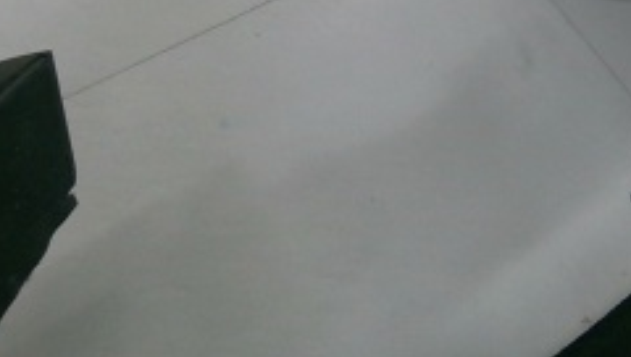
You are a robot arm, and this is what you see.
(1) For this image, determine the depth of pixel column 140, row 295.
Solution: 0.119 m
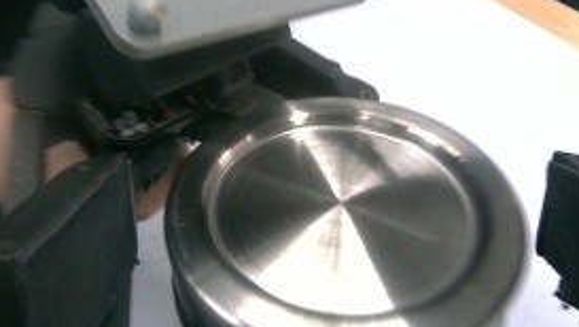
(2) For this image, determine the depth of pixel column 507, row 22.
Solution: 0.497 m
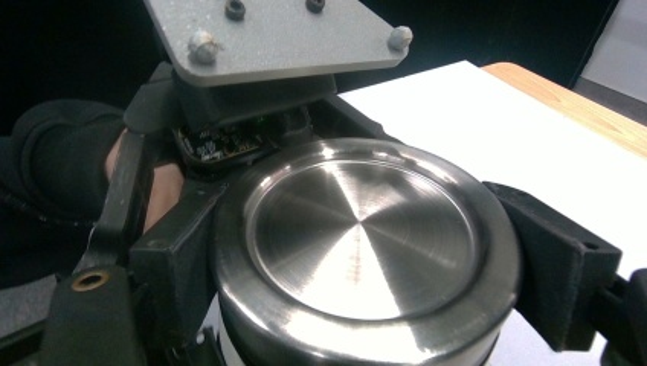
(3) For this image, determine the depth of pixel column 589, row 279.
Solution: 0.065 m
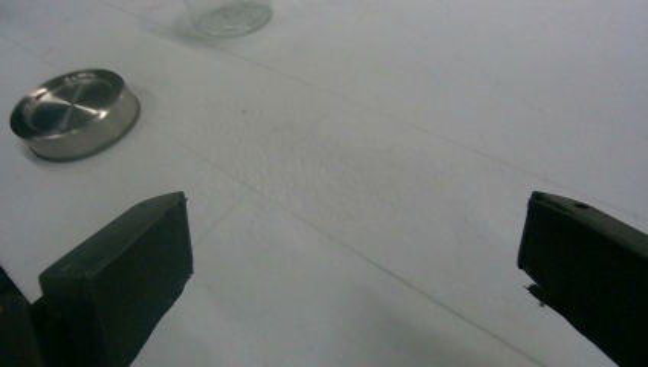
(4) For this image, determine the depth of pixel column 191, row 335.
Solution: 0.145 m
